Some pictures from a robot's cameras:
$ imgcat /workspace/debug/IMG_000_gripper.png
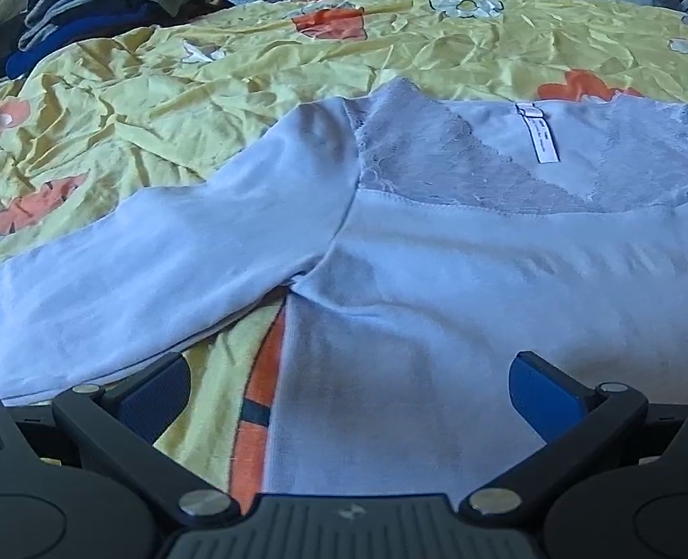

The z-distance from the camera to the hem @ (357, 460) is sixteen centimetres.
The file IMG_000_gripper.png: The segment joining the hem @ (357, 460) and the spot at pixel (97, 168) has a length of twenty-seven centimetres.
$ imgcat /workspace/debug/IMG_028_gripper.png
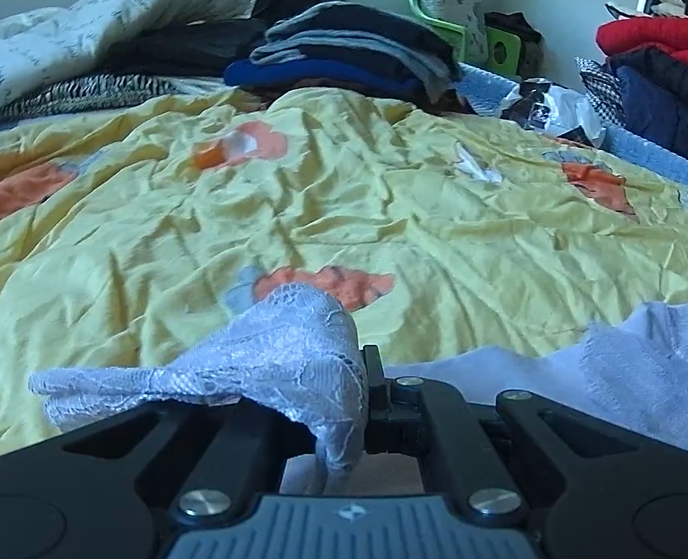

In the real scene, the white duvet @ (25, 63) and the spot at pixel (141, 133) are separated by thirty-four centimetres, point to point.
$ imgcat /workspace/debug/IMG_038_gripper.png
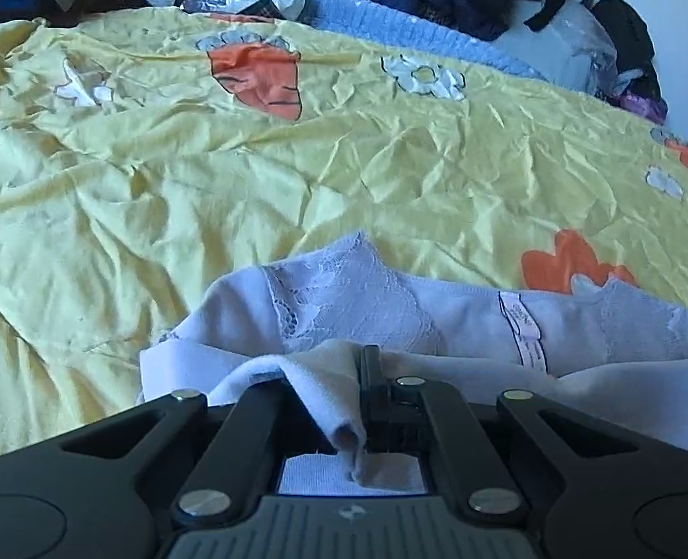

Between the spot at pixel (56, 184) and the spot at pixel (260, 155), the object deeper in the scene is the spot at pixel (260, 155).
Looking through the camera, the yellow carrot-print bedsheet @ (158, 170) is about twenty-seven centimetres away.
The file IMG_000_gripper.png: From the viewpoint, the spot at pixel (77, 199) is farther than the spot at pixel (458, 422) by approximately twelve centimetres.
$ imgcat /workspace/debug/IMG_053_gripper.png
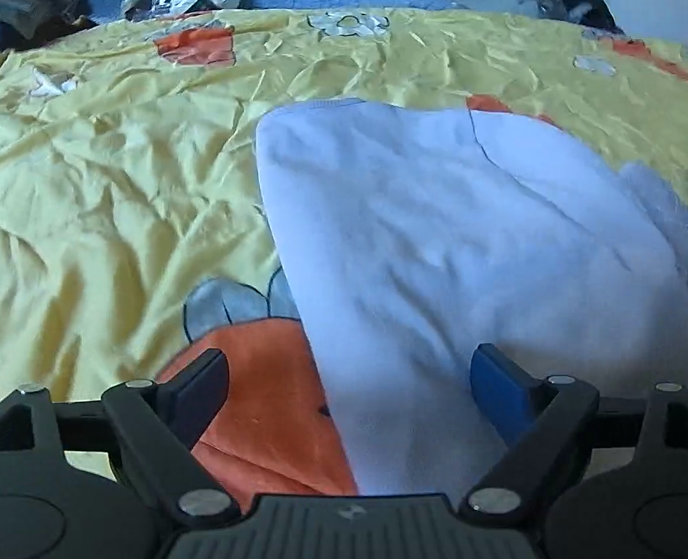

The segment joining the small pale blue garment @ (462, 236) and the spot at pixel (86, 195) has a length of nineteen centimetres.
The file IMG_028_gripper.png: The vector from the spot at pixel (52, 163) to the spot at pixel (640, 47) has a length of one hundred sixty-nine centimetres.
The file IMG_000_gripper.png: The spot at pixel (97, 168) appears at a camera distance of thirty-one centimetres.
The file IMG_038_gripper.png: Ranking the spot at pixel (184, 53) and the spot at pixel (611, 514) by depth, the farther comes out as the spot at pixel (184, 53).
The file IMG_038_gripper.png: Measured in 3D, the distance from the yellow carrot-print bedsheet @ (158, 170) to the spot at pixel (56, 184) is six centimetres.
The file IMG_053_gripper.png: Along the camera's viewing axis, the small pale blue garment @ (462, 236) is twenty centimetres out.
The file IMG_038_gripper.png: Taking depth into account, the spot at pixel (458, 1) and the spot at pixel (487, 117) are ninety-nine centimetres apart.
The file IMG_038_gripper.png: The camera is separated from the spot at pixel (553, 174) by thirty-nine centimetres.
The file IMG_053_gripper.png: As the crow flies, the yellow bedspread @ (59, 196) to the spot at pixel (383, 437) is twenty-one centimetres.
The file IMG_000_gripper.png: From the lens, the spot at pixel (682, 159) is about twenty-six centimetres away.
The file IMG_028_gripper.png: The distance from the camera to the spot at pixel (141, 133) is forty-five centimetres.
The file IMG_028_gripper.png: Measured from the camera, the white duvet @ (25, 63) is fifty-seven centimetres away.
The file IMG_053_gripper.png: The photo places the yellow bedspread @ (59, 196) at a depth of twenty-three centimetres.
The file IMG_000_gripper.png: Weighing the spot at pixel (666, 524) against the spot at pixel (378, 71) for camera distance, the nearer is the spot at pixel (666, 524).
